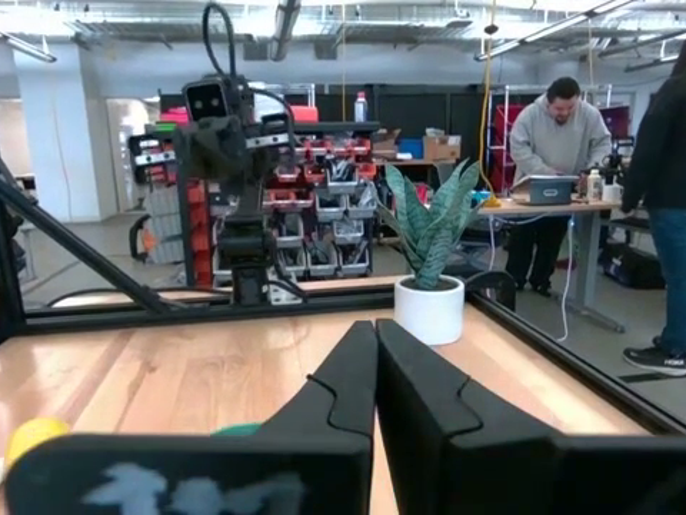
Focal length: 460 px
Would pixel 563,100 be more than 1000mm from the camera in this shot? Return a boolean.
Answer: True
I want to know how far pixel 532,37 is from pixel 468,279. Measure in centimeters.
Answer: 438.3
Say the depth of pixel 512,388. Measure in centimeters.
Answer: 48.5
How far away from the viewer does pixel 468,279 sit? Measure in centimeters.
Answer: 73.8
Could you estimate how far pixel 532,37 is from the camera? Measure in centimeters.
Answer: 428.7
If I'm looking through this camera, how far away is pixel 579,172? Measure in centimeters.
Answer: 258.3
